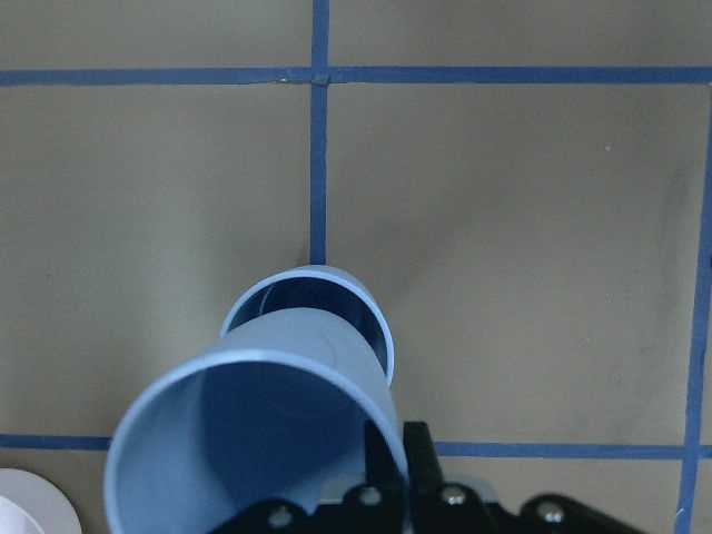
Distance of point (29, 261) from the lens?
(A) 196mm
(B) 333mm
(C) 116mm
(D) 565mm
B
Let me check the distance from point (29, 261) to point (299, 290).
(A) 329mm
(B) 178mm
B
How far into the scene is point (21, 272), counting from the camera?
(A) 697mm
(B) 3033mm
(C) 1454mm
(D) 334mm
D
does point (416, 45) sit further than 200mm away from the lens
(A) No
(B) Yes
B
